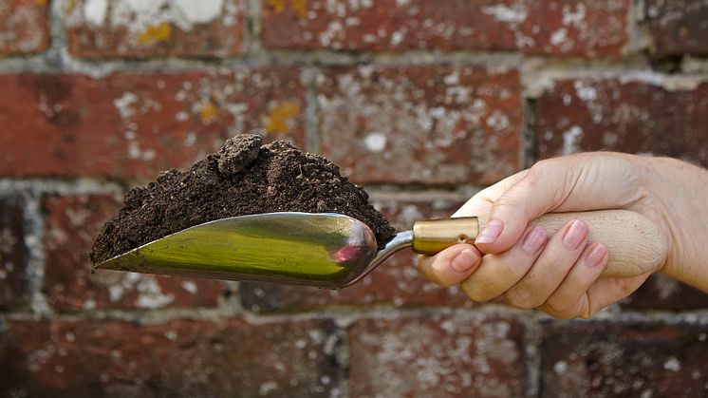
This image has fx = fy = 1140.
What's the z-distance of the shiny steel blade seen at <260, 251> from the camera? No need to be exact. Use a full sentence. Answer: Looking through the camera, the shiny steel blade seen at <260, 251> is about 22 inches away.
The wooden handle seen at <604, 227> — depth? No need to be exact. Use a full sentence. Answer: From the viewpoint of this photo, the wooden handle seen at <604, 227> is 24 inches away.
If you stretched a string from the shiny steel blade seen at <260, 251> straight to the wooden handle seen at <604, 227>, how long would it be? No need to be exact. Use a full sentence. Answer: The estimated distance from the wooden handle seen at <604, 227> to the shiny steel blade seen at <260, 251> is 7 inches.
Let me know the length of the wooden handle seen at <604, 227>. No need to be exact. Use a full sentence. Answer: The longest side of the wooden handle seen at <604, 227> is approximately 5 inches.
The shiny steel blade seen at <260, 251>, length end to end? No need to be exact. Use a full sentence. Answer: Measured along its longest side, the shiny steel blade seen at <260, 251> is about 6 inches.
